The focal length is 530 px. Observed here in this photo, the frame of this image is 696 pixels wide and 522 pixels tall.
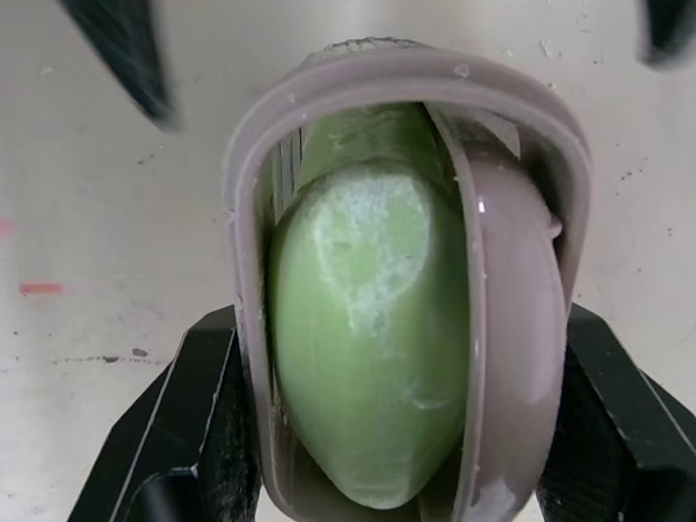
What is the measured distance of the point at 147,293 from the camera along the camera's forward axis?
0.138 meters

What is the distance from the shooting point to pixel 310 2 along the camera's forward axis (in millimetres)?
127

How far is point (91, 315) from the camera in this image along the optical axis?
0.456ft

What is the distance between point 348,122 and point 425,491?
0.050 m

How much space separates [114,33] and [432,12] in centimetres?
9.2

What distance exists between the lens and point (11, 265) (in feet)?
0.441

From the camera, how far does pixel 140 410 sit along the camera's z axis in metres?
0.061

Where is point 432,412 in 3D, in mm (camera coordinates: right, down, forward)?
(10, 17, 60)

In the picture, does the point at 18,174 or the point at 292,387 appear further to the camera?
the point at 18,174

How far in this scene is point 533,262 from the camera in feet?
0.182

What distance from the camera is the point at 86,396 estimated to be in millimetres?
144

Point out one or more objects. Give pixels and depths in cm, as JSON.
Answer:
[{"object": "half-raised lid", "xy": [512, 347], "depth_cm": 5.5}, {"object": "soap", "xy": [361, 317], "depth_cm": 5.8}]

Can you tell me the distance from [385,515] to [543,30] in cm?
12.0

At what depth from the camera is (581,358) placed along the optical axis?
0.222ft

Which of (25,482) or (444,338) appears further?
(25,482)

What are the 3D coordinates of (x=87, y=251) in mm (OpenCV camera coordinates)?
(-68, -2, 135)

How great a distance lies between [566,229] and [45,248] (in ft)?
0.409

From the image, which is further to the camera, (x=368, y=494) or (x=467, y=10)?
(x=467, y=10)
